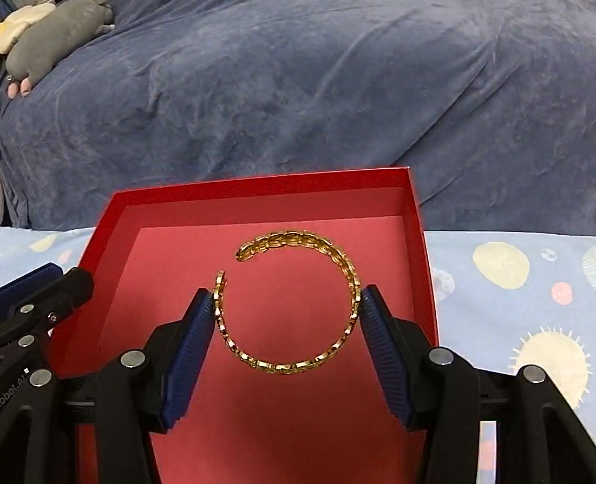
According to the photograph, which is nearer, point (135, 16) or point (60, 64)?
point (60, 64)

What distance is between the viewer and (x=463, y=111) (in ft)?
1.734

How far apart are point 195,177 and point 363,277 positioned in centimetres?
61.2

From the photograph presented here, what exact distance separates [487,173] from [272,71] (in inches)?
18.30

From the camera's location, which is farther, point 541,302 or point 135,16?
point 135,16

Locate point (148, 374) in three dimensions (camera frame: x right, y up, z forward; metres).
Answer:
(-0.036, -0.034, 0.072)

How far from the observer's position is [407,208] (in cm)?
22.2

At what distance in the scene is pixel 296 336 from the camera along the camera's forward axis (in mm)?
210

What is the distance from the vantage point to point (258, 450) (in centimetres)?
17.0

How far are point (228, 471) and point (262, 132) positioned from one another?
0.585m

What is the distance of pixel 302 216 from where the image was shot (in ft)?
0.845

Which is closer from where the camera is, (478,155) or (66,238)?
(66,238)

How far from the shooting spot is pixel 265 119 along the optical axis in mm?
609

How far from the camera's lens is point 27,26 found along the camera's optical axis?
25.73 inches

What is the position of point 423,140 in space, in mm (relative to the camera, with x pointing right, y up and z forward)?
(240, 187, 579)

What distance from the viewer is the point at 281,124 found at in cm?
61.0

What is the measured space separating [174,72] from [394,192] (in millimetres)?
566

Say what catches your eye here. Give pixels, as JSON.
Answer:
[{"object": "gold open chain-link bangle", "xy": [288, 306]}]
